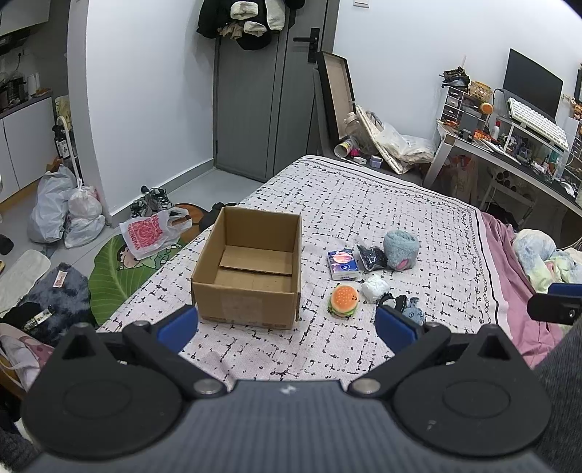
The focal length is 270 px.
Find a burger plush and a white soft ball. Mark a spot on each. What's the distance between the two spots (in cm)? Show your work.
Burger plush: pixel (342, 299), depth: about 45.6 cm
White soft ball: pixel (374, 287), depth: about 47.4 cm
Offset across the image: about 6.6 cm
Depth offset = 47.4 - 45.6 = 1.8 cm
Total distance = sqrt(offset across the image^2 + depth offset^2) = sqrt(6.6^2 + 1.8^2) = 6.8 cm
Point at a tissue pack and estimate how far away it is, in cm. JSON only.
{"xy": [341, 263], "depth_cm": 53.3}
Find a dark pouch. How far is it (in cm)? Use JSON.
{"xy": [371, 257], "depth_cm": 53.6}
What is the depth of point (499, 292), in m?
0.51
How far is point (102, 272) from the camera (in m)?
1.01
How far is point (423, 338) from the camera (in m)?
0.08
